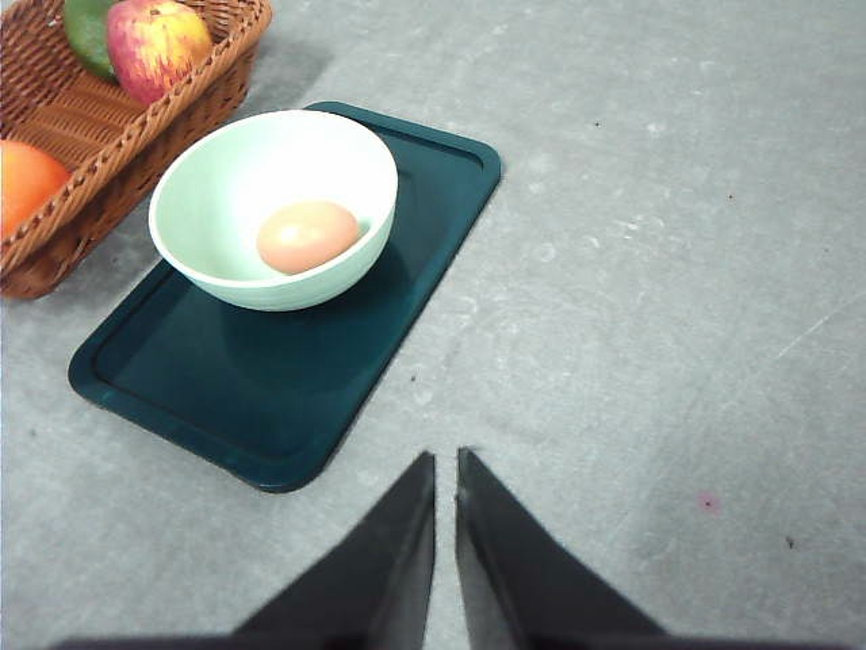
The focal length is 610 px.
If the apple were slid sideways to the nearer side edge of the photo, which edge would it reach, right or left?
left
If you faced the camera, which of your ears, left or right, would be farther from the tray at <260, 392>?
left
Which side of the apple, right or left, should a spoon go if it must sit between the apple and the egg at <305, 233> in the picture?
right
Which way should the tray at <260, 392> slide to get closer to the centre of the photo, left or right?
right
